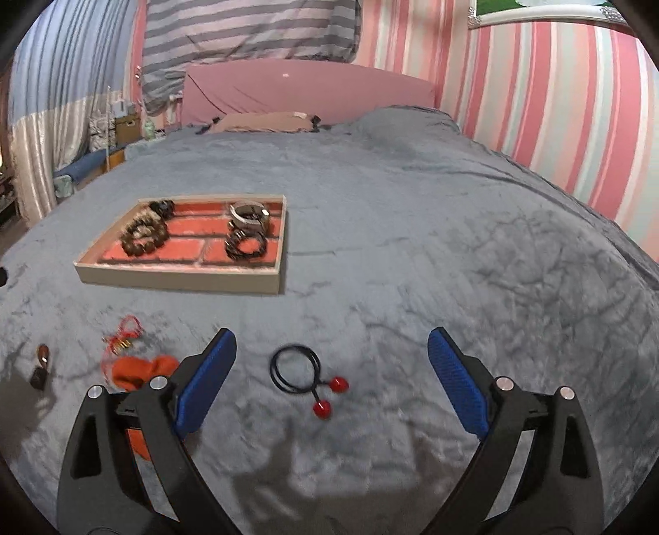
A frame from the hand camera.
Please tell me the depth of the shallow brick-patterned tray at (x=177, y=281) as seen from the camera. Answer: Roughly 26.7 centimetres.
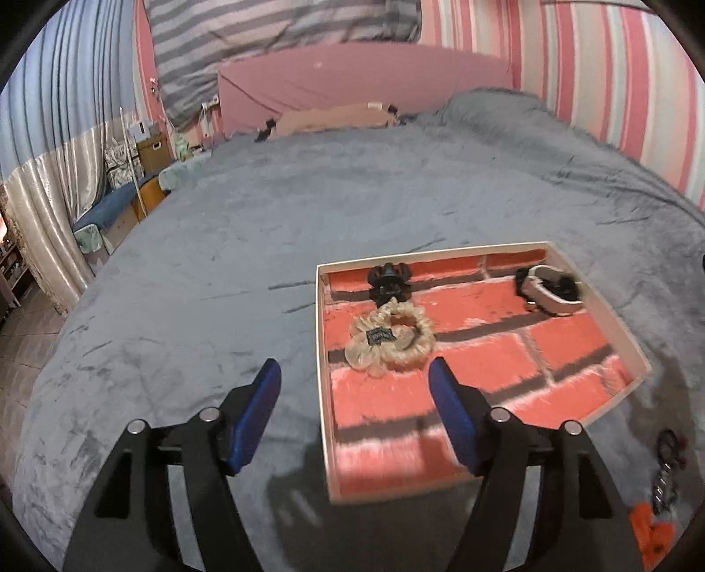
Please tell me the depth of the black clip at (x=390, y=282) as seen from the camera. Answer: Roughly 26.8 centimetres.
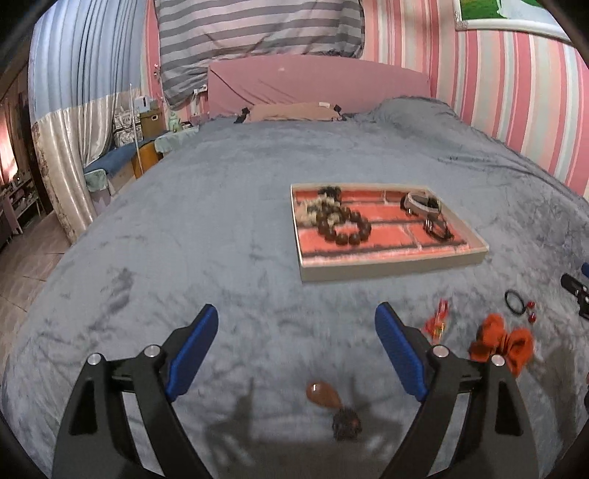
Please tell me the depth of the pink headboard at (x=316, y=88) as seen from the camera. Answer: Roughly 153.2 centimetres.
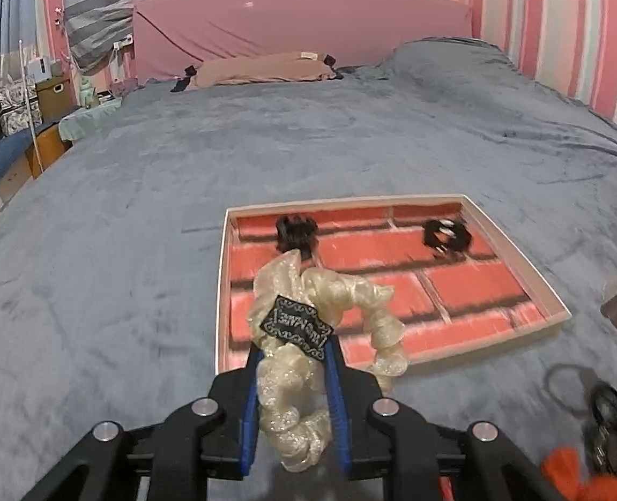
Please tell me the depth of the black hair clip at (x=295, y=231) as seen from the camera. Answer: Roughly 36.3 centimetres.
